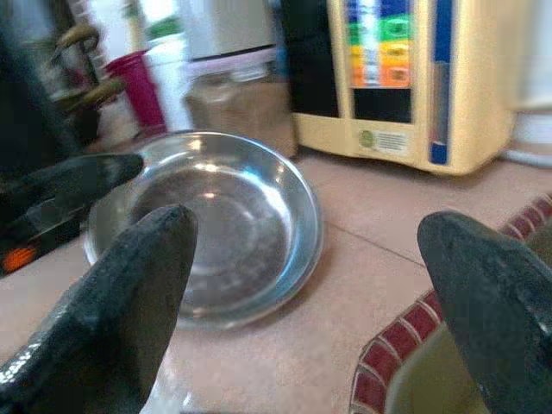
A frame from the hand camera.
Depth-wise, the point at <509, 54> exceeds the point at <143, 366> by 22.5 centimetres.
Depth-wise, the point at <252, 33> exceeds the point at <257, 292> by 16.6 centimetres.
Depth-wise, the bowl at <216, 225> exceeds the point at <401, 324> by 6.9 centimetres.
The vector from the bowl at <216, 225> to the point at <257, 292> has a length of 6.6 centimetres.
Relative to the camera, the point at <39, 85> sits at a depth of 34.0 centimetres.
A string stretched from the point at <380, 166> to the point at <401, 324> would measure 23.5 centimetres.
